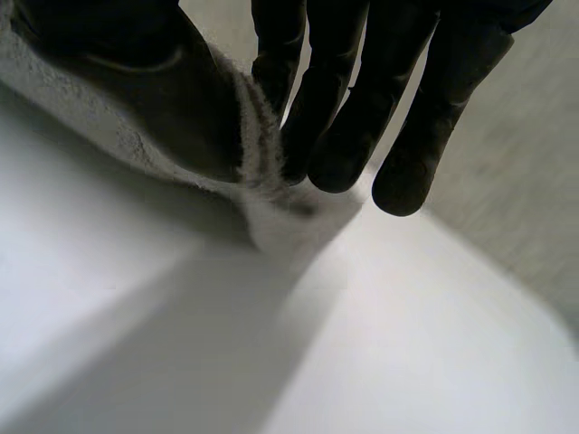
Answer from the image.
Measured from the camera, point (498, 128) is 51 cm away.
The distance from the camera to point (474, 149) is 53 cm.
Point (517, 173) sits 51 cm from the camera.
